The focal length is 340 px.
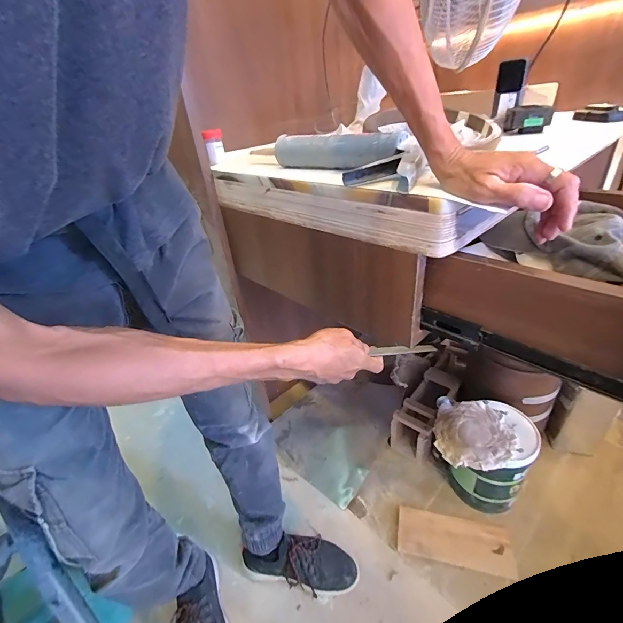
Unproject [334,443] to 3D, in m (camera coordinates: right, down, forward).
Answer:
(0.068, 0.398, 1.012)

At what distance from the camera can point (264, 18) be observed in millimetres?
755

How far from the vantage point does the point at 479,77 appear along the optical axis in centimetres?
109.0

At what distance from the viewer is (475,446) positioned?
728 millimetres

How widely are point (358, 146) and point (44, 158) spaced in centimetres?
41.0

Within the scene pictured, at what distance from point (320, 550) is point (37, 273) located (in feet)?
2.45

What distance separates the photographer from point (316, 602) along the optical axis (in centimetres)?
70.3

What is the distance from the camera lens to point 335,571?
0.71m

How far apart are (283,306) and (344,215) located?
0.61 meters

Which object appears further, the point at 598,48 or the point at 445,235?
the point at 598,48

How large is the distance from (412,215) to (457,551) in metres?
0.76

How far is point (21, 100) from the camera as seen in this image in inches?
6.84

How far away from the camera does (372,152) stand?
19.30 inches

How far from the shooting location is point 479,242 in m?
0.57

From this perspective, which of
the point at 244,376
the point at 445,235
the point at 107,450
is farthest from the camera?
the point at 107,450

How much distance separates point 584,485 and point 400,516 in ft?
1.54

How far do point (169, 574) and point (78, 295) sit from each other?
0.50m

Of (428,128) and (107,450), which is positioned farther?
(107,450)

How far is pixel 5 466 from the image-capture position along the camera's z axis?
1.198 ft

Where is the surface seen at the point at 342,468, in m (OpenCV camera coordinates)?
(0.085, 0.433, 0.929)

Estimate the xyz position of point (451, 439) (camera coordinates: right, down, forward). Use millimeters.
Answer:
(319, 292, 768)

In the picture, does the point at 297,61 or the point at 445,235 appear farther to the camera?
the point at 297,61

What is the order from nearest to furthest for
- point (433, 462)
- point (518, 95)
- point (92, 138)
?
point (92, 138) < point (518, 95) < point (433, 462)
